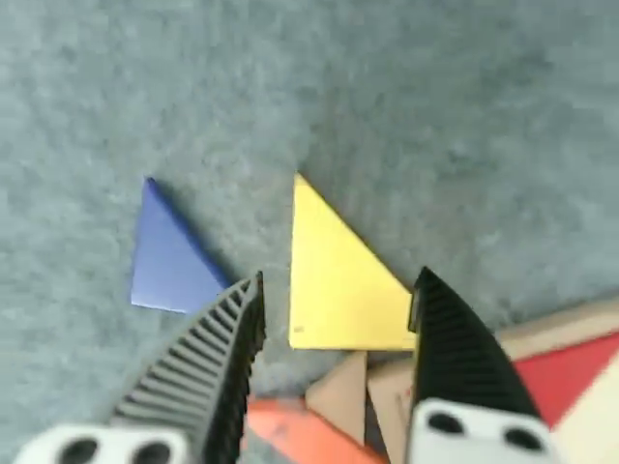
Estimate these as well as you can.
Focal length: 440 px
Query: Camera distance of point x=545, y=256? Tell me briefly.
Result: Its depth is about 7.1 in.
Query: What distance is point x=150, y=253 from the camera at? Tell me briefly.
Result: Roughly 6.3 in from the viewpoint.
Query: depth from camera for point x=353, y=202
Tell me briefly.
Result: Around 6.6 in.
Query: Which one's further back, point x=289, y=384 or point x=429, y=332? Tell me briefly.
Result: That's point x=289, y=384.
